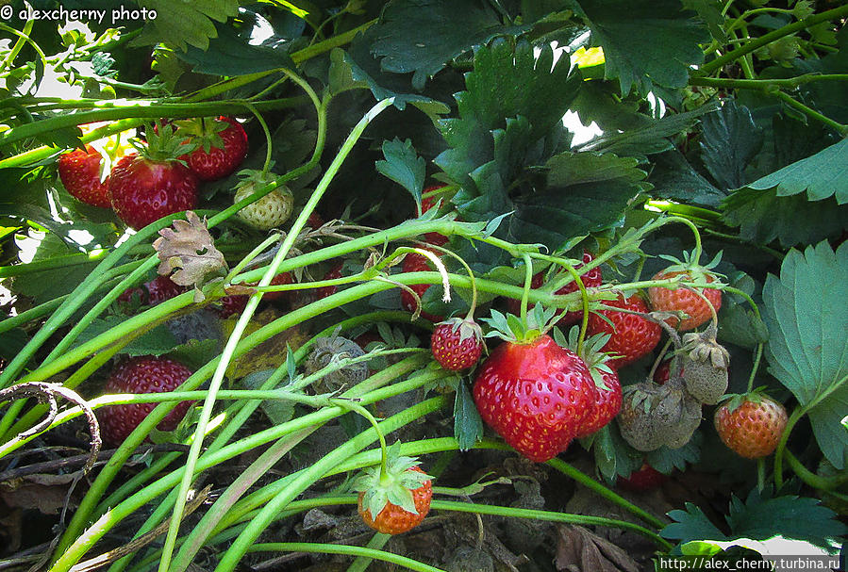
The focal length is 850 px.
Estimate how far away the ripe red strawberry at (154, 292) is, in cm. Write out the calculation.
Endpoints: (117, 300), (184, 288)
True span ≈ 2.6 cm
Span in the image = sqrt((184 - 117)^2 + (300 - 288)^2) = 68 px
Distance from the camera = focal length * true span / span in the image = 850 * 2.6 / 68 = 32.5 cm
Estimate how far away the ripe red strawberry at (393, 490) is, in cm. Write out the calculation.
Endpoints: (393, 457), (393, 535)
True span ≈ 2.2 cm
Span in the image = 535 - 457 = 78 px
Distance from the camera = focal length * true span / span in the image = 850 * 2.2 / 78 = 24.0 cm
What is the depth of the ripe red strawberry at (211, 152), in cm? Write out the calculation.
Endpoints: (181, 157), (245, 157)
True span ≈ 2.5 cm
Span in the image = 245 - 181 = 64 px
Distance from the camera = focal length * true span / span in the image = 850 * 2.5 / 64 = 33.2 cm
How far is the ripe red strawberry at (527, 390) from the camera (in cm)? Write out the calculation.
Endpoints: (482, 364), (576, 435)
True span ≈ 3.5 cm
Span in the image = sqrt((576 - 482)^2 + (435 - 364)^2) = 118 px
Distance from the camera = focal length * true span / span in the image = 850 * 3.5 / 118 = 25.2 cm
